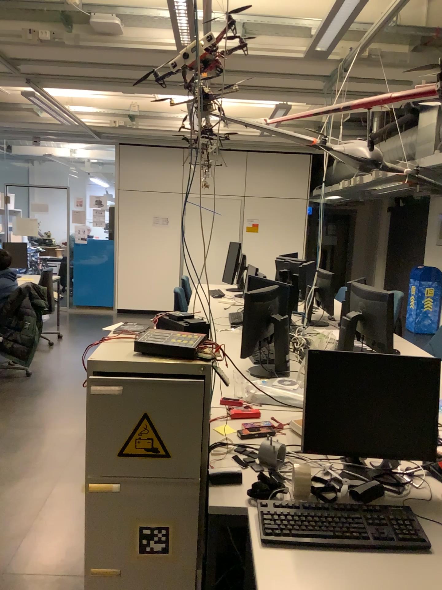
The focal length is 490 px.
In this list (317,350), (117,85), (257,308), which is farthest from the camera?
(117,85)

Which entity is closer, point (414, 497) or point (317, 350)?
point (414, 497)

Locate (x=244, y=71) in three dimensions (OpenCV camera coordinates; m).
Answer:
(0.20, -1.78, 4.01)

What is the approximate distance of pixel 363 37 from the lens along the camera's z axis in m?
3.18

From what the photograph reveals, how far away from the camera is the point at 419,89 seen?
1.72 metres

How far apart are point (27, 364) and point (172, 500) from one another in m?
3.61

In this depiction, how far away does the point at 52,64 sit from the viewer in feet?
13.3

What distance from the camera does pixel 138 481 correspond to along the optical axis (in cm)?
160

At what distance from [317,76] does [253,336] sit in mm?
2421

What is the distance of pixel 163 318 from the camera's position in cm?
202

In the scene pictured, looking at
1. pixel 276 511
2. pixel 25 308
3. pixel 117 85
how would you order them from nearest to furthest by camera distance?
pixel 276 511, pixel 117 85, pixel 25 308

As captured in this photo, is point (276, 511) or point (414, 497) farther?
point (414, 497)

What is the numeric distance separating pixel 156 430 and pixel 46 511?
1427mm

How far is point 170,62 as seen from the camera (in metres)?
3.83

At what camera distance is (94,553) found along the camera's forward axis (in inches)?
65.1

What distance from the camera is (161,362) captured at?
1.63 m

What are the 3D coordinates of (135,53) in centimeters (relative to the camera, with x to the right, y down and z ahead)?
(-66, -183, 381)

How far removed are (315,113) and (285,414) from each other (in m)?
1.27

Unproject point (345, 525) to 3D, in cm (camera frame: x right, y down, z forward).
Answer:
(35, 65, 135)

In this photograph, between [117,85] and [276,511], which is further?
[117,85]

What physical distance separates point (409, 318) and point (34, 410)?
3.13m

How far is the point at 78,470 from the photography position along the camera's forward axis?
3037 millimetres

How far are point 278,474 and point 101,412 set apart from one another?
0.61 m
